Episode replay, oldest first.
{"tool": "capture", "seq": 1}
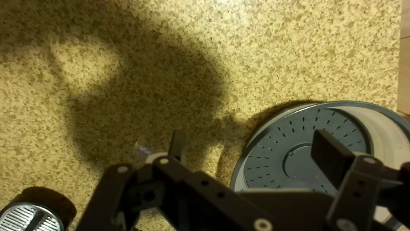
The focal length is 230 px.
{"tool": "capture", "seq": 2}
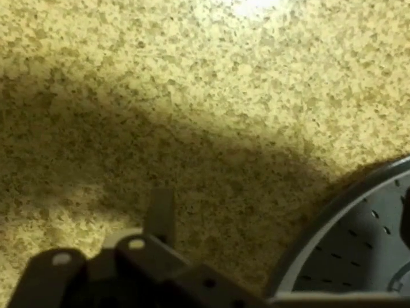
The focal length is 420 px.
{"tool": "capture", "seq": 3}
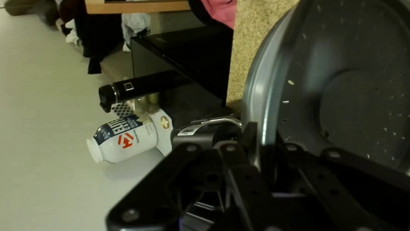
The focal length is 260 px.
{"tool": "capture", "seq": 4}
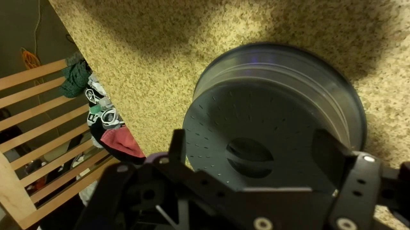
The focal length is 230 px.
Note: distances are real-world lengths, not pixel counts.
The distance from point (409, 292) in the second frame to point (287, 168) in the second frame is 126mm.
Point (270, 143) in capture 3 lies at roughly 136mm from the camera.
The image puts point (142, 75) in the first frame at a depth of 344mm.
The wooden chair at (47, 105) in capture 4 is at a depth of 838mm.
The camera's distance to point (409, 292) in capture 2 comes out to 301mm.
